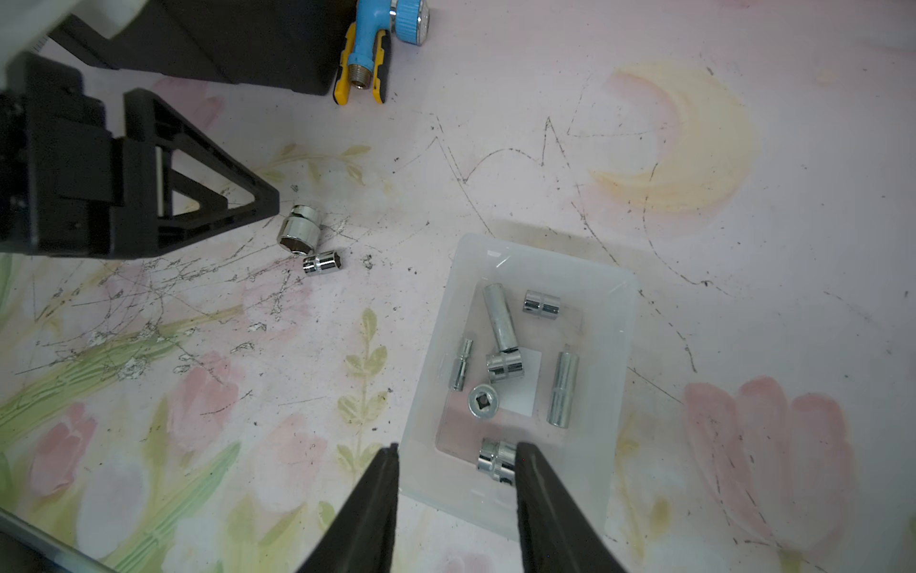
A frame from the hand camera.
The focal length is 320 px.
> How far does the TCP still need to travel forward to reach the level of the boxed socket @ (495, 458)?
~9.3 centimeters
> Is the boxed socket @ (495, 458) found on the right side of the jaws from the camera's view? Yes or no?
yes
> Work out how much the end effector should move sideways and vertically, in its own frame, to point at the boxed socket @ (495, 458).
2.9 centimeters right / 12.5 centimeters down
